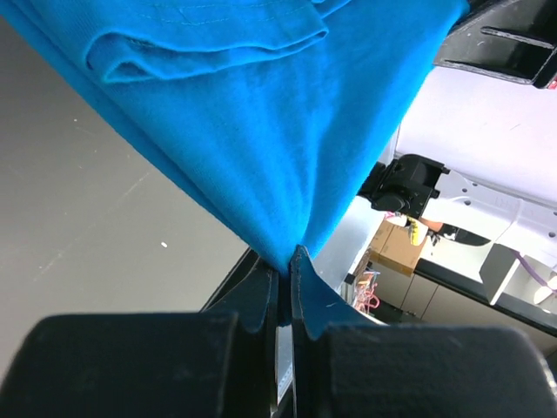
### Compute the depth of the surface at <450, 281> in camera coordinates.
About 379.0 centimetres.

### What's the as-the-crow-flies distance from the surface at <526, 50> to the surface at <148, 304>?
About 33.4 centimetres.

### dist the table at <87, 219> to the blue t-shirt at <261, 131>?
About 13.3 centimetres.

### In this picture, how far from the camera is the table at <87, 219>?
About 20.3 centimetres.

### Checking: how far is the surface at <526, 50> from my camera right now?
About 22.1 centimetres.

